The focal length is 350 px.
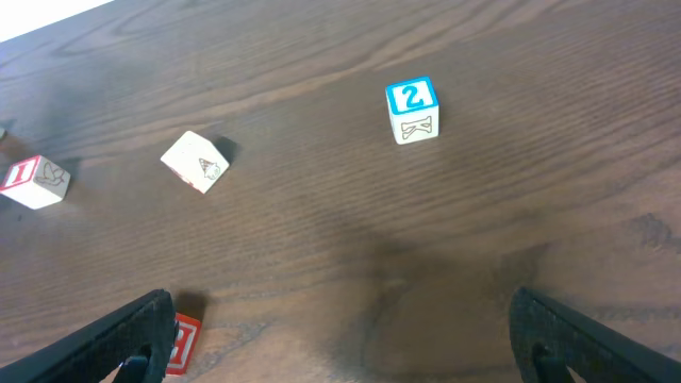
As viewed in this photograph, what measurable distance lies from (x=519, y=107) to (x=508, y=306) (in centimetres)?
13.7

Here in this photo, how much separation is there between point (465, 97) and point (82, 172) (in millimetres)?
333

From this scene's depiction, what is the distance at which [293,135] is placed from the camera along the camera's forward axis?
272 millimetres

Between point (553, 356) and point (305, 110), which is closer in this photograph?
point (553, 356)

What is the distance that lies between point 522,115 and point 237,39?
28.9 cm

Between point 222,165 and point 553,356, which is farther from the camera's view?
point 222,165

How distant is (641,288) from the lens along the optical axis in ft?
0.54

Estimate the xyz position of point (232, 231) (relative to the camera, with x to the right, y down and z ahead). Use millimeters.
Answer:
(-72, 28, 237)

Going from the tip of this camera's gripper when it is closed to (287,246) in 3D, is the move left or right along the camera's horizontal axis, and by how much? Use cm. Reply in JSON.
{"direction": "left", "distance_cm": 3.1}

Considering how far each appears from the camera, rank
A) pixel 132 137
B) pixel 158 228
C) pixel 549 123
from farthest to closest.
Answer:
pixel 132 137
pixel 158 228
pixel 549 123

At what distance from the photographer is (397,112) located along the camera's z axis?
0.719ft

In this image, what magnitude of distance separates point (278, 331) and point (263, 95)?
20.1 centimetres

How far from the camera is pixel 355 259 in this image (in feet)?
0.67

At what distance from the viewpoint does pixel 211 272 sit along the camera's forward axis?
8.79 inches

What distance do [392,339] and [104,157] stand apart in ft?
0.97

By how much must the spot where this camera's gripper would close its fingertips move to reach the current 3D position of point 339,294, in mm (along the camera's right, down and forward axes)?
(2, 24, 102)

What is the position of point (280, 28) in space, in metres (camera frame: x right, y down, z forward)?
(-0.059, -0.169, 0.359)

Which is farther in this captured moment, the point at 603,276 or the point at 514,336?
the point at 603,276

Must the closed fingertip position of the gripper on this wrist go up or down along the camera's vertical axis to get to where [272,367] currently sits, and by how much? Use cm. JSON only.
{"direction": "down", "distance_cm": 6.0}

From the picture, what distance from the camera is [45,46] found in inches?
18.58

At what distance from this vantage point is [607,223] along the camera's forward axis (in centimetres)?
18.3

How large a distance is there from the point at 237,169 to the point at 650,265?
0.840 ft

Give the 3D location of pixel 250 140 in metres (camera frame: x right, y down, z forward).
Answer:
(-0.070, -0.040, 0.280)

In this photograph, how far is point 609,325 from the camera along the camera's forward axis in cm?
15.9

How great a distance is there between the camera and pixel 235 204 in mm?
249

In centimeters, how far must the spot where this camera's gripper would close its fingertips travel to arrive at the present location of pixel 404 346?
9.8

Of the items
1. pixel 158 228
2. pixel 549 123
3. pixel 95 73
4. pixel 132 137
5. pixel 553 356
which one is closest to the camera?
pixel 553 356
